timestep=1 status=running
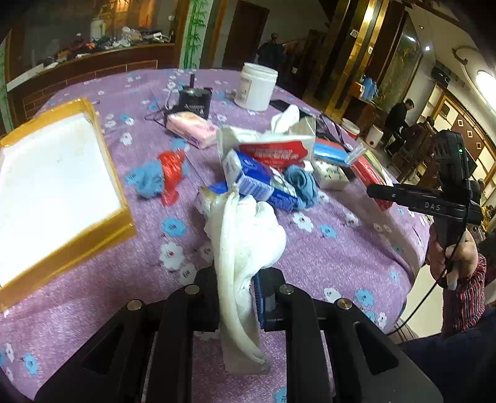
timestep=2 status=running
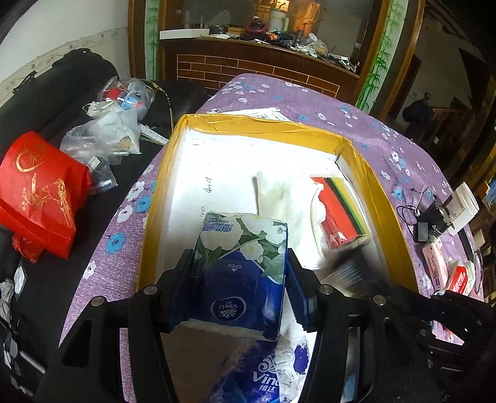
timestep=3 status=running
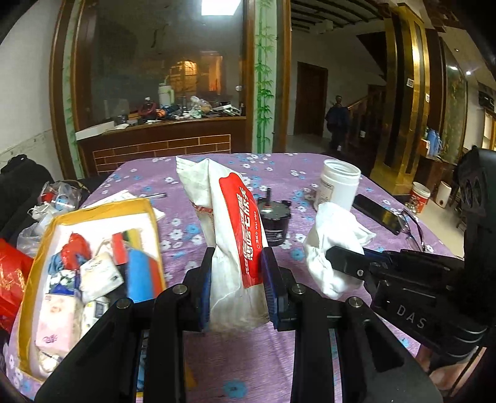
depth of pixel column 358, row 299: 0.065 m
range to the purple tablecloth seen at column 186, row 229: 0.331 m
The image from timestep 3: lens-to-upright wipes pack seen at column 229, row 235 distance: 0.108 m
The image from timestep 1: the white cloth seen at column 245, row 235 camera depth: 0.100 m
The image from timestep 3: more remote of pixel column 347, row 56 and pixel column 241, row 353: Pixel column 347, row 56
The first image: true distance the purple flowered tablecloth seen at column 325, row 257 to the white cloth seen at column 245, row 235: 0.135 m
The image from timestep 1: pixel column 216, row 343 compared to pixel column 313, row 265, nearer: Pixel column 216, row 343
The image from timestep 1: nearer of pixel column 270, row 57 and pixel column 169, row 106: Pixel column 169, row 106
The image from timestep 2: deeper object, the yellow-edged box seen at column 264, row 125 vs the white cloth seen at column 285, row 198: The yellow-edged box
